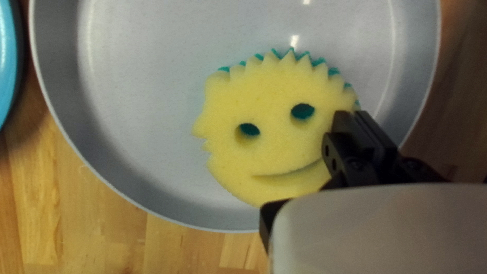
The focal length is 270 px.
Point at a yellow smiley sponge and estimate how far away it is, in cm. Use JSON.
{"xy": [274, 96], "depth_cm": 15.2}
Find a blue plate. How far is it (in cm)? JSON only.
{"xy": [11, 49], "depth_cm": 15.4}
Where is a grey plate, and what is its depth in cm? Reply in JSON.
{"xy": [129, 53], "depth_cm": 18.0}
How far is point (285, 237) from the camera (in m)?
0.07
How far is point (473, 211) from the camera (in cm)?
7.0
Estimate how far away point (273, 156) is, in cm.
16.5
